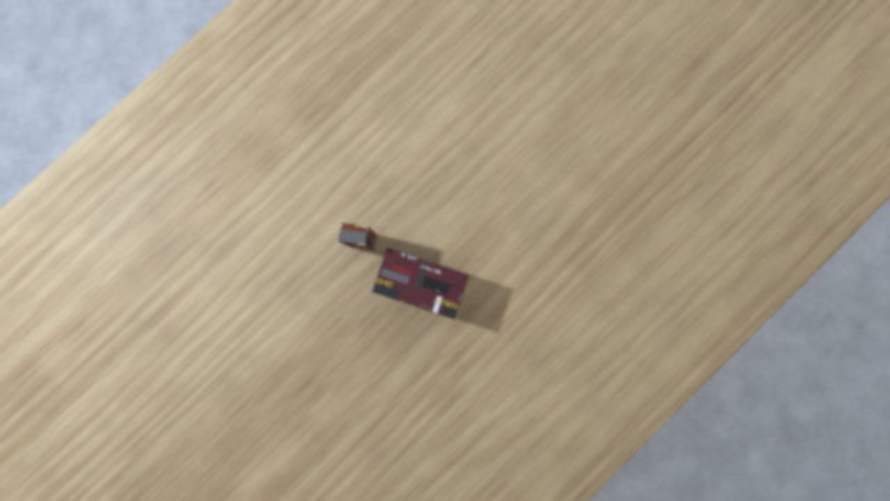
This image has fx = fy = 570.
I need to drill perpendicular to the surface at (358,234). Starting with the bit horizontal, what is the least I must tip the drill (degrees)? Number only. 89
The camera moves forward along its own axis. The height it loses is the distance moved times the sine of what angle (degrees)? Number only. 85
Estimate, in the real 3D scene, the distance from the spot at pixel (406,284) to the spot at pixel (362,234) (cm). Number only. 6.4
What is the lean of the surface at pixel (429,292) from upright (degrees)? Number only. 90
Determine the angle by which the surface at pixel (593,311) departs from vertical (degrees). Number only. 90
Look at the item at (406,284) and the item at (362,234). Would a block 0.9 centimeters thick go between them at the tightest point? yes
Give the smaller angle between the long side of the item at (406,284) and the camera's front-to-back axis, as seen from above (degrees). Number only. 69
